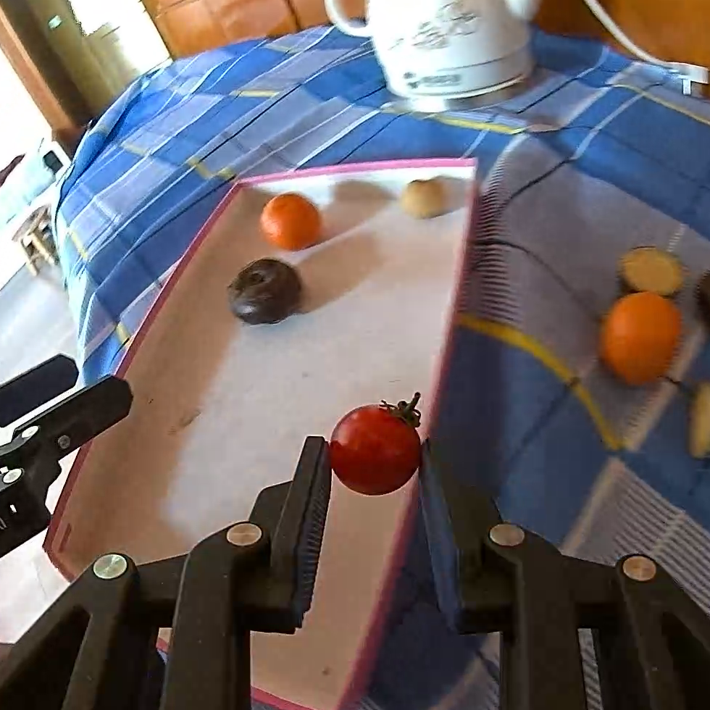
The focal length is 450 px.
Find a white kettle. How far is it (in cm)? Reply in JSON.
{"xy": [449, 14], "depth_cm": 29.2}
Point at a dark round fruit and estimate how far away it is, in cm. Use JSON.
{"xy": [266, 291], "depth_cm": 24.6}
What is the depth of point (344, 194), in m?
0.310
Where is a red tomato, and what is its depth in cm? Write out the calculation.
Pixel: (374, 448)
Opposite edges: (373, 404), (377, 496)
Size in the image = √((377 − 373)² + (496 − 404)²) = 92 px
Physical size ≈ 2.6 cm
Distance from the camera = focal length × physical size / size in the image = 450 × 2.6 / 92 = 12.7 cm
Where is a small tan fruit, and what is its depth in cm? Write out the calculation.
Pixel: (424, 198)
Opposite edges: (400, 199), (448, 199)
Size in the image = 448 − 400 = 48 px
Physical size ≈ 3.0 cm
Distance from the camera = focal length × physical size / size in the image = 450 × 3.0 / 48 = 28.1 cm
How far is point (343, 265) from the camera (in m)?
0.274
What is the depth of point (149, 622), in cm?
6.2
